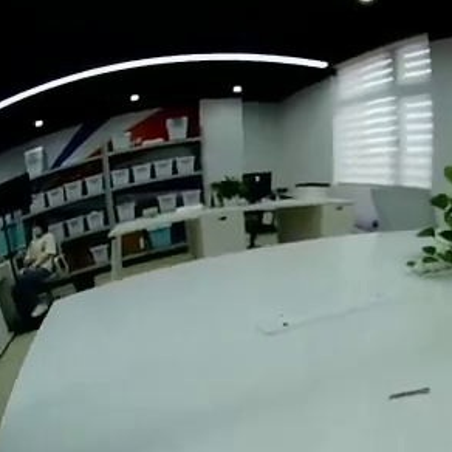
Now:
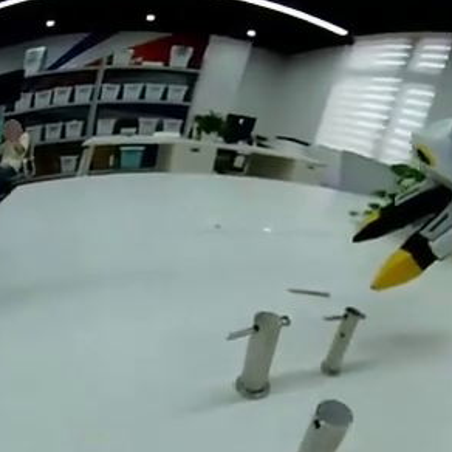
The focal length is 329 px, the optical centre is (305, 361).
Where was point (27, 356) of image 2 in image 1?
out of view
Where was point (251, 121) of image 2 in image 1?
[267, 176]
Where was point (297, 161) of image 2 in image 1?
[324, 205]
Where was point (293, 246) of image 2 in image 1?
[367, 329]
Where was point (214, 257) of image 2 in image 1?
[292, 371]
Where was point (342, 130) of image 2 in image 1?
[357, 163]
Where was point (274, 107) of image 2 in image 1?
[284, 156]
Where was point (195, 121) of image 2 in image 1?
[213, 189]
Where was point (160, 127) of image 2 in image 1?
[180, 202]
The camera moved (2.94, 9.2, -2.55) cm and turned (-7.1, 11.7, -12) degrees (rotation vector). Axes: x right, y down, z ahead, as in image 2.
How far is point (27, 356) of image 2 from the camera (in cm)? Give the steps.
Same point in image 1: out of view, so can't triangulate
Depth ≈ 20.2 cm
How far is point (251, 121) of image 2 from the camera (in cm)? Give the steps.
Same point in image 1: (267, 176)
Lens distortion: too large to triangulate
Depth ≈ 295.5 cm
